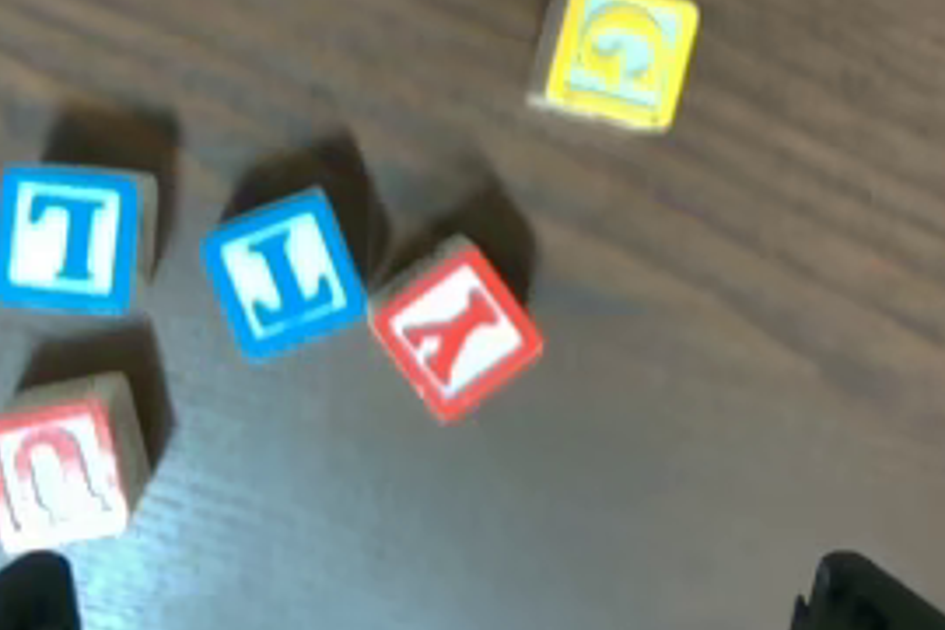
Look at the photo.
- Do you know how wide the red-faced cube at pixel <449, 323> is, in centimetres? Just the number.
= 3.0
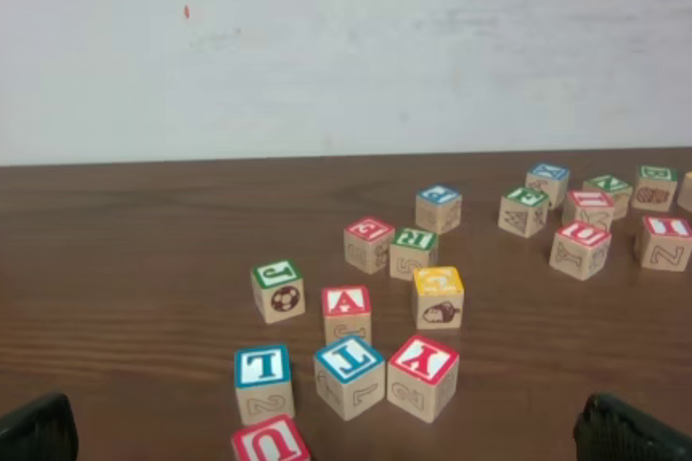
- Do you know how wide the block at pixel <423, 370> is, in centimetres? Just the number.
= 4.0
